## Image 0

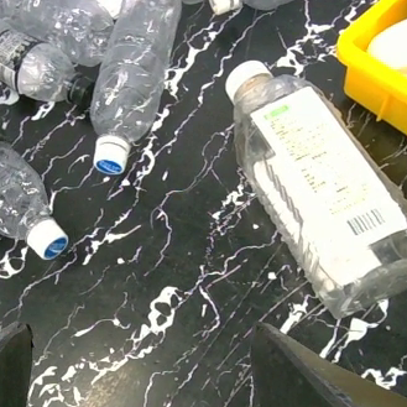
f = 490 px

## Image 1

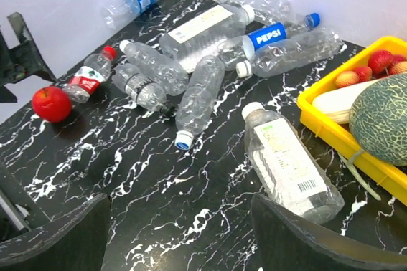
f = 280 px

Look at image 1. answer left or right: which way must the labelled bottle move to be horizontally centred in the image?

left

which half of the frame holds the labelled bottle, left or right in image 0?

right

